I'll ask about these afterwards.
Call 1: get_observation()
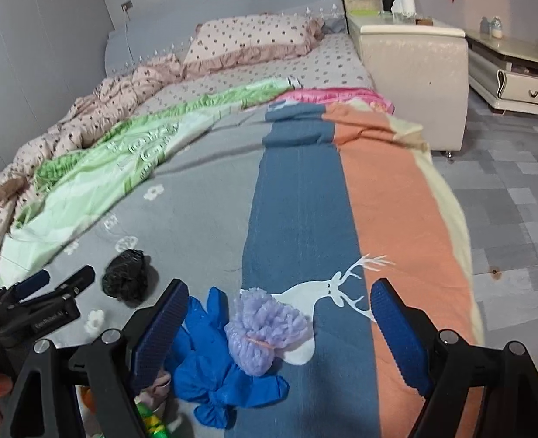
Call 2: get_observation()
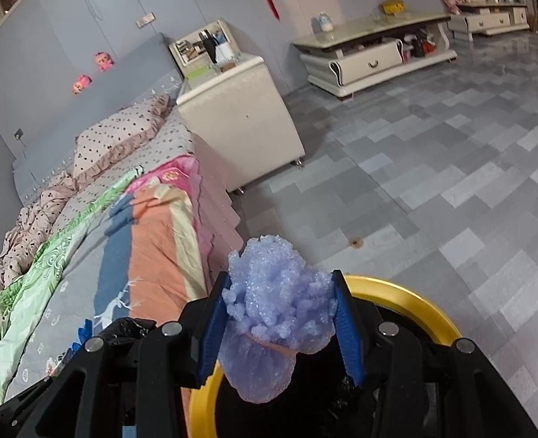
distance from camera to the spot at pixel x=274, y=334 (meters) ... 0.087
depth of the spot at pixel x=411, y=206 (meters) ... 0.945
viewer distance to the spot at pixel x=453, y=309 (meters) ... 0.626
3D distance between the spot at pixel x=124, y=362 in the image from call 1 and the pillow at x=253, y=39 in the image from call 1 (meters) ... 1.499
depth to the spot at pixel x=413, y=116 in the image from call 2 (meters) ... 1.335
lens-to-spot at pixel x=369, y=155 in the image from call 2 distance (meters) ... 1.250
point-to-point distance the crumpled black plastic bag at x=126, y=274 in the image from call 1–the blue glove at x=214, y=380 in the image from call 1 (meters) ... 0.179
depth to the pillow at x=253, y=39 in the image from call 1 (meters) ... 1.191
